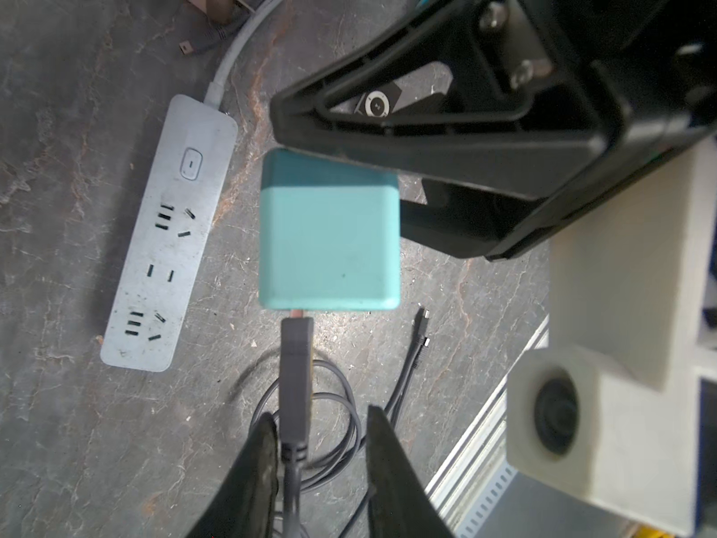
1. If the photo were rotated 90 degrees clockwise, which would be further left: the power strip at 168,232 or the USB plug at 296,368?
a. the power strip
b. the USB plug
b
2. Which side of the power strip at 168,232, right or left as the camera sees it, would you poke so that it slides closer to the USB plug at 296,368?
a. right
b. left
b
3. If the picture were rotated 270 degrees clockwise, would the teal charger at 328,246 appear above or below the power strip at 168,232?
a. below
b. above
b
